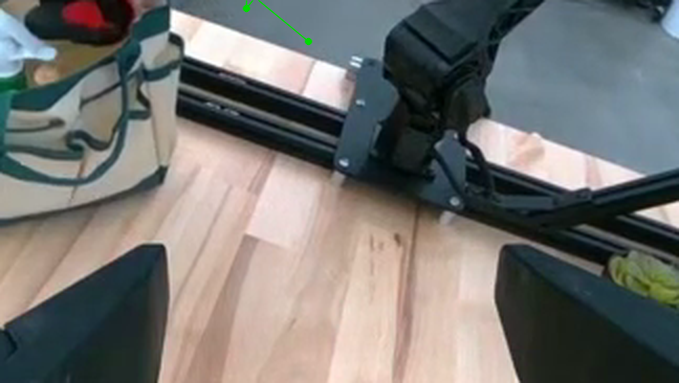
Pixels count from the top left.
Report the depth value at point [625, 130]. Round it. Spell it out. One hundred nine inches
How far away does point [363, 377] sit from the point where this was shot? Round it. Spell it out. Nineteen inches
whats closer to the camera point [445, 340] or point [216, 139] Point [445, 340]
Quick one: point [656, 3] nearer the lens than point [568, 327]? No
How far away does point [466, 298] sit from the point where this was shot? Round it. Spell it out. Twenty-three inches
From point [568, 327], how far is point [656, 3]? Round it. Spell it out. One hundred sixty-four inches
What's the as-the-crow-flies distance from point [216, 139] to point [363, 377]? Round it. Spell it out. Ten inches
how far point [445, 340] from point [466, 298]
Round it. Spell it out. Two inches
